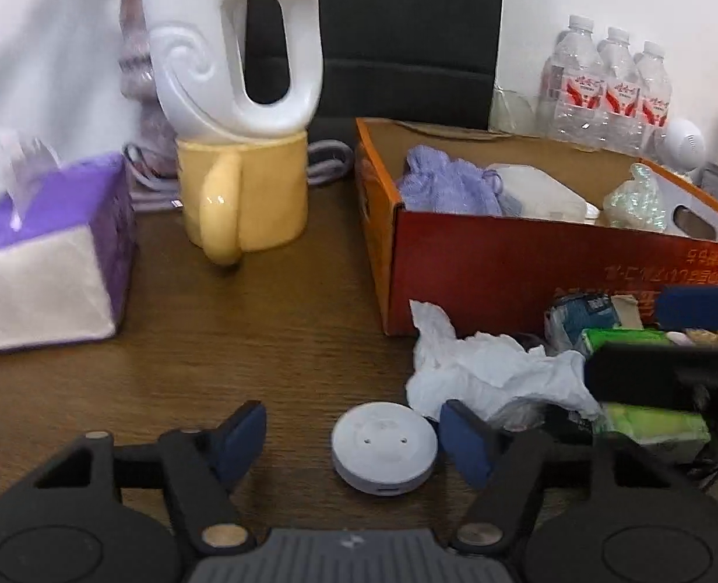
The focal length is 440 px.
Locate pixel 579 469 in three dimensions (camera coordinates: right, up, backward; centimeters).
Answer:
(4.9, -3.9, -8.2)

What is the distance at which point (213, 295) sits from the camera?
0.248 metres

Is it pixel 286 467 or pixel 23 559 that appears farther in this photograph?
pixel 286 467

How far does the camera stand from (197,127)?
9.70 inches

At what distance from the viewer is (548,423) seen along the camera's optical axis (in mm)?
156

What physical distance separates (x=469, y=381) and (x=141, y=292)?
200 mm

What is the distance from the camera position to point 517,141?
0.389 meters

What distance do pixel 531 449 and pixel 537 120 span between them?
528mm

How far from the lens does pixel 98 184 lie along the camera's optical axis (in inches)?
8.19

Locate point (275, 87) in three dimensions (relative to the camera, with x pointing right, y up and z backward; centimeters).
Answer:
(-8.3, 20.5, -39.7)

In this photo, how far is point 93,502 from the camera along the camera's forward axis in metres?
0.059

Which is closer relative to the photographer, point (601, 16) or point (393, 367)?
point (393, 367)

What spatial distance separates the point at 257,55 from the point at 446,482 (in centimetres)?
40.5

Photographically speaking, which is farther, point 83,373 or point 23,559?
point 83,373

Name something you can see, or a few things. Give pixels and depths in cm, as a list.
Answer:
- small round white plastic cap [384,455]: 15.2 cm

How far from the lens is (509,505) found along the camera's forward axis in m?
0.067

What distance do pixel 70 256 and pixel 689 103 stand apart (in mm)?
780

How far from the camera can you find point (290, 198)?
29.5cm
